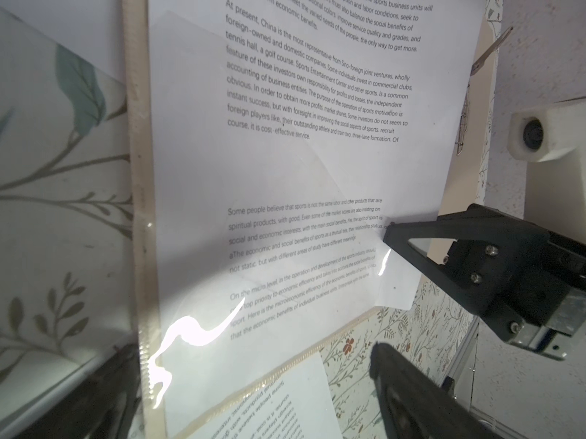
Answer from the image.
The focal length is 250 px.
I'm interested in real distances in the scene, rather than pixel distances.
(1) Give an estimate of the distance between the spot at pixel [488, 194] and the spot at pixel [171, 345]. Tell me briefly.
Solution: They're about 639mm apart.
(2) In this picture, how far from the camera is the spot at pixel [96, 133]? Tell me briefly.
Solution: Around 73mm.
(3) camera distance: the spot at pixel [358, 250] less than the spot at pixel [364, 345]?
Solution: Yes
